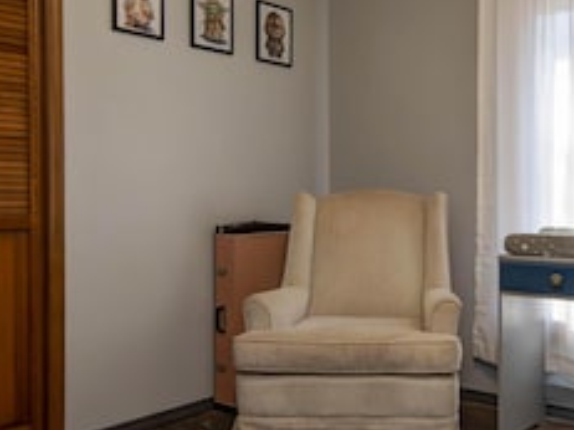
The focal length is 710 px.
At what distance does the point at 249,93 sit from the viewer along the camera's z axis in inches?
143

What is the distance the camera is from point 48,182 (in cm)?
293

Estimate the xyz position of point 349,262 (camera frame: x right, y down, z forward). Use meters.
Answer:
(0.29, 0.21, 3.17)

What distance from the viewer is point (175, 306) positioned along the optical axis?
336 centimetres

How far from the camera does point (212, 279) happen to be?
11.5ft

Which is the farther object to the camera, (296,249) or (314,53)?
(314,53)

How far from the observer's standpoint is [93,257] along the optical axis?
308 cm

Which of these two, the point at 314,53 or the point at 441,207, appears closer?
the point at 441,207

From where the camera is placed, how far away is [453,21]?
3.37 metres

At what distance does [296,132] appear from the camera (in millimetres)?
3868

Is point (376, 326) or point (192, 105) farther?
point (192, 105)

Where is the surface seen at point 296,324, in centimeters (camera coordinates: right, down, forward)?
(6, 44, 297)

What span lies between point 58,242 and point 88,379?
1.86ft

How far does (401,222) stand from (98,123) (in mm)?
1314

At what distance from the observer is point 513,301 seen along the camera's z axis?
9.09 feet

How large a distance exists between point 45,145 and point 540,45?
204 cm

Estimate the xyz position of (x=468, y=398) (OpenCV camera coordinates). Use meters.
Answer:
(0.88, 0.89, 3.34)

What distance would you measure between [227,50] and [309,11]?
64 centimetres

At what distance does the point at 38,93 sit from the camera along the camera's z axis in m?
2.93

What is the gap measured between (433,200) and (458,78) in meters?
0.69

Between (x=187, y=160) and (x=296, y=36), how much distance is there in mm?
975
